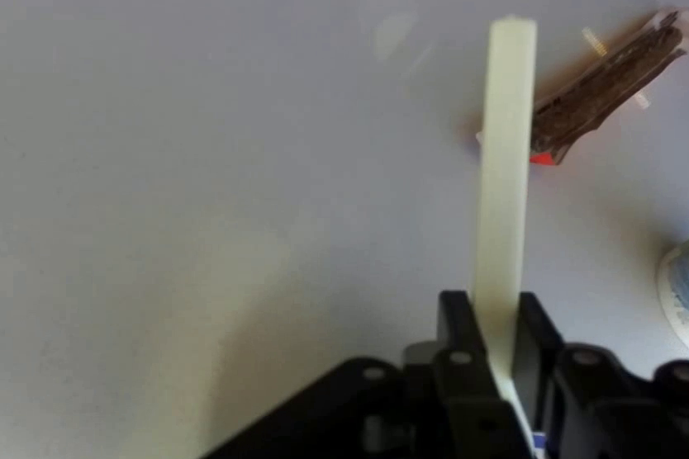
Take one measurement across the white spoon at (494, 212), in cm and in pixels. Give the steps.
Real size ≈ 1.3 cm
Edge pixels: (477, 212), (526, 214)
Size in the image = √((526 − 477)² + (214 − 212)²) = 49 px
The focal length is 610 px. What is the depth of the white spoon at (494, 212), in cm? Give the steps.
Distance from the camera = focal length × real size ÷ size in the image = 610 × 1.3 ÷ 49 = 16.2 cm
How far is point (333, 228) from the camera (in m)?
0.212
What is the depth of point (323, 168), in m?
0.220
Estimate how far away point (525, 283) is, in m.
0.248
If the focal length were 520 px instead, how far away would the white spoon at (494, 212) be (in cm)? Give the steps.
Distance from the camera = focal length × real size ÷ size in the image = 520 × 1.3 ÷ 49 = 13.8 cm
